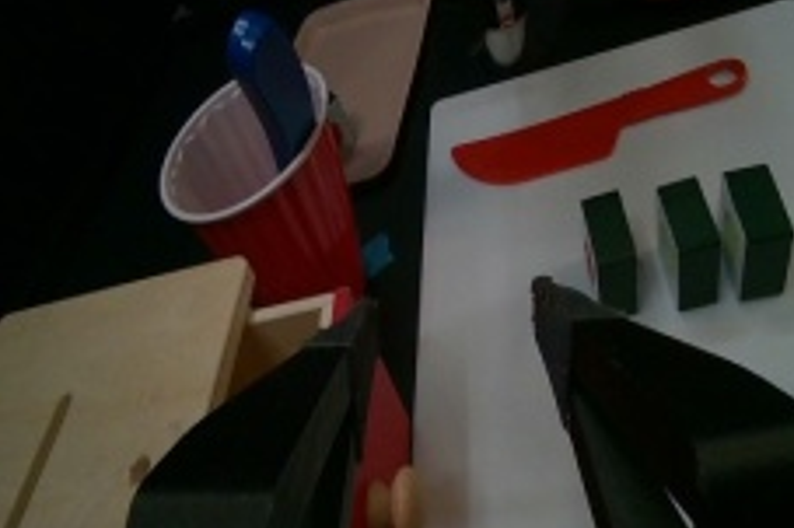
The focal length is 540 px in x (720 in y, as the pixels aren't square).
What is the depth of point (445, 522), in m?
0.25
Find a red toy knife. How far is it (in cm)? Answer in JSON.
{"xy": [589, 131], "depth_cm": 34.7}
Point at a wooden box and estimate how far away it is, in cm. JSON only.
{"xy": [120, 424], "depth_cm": 20.3}
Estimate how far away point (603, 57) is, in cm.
38.3
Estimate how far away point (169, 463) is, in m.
0.08
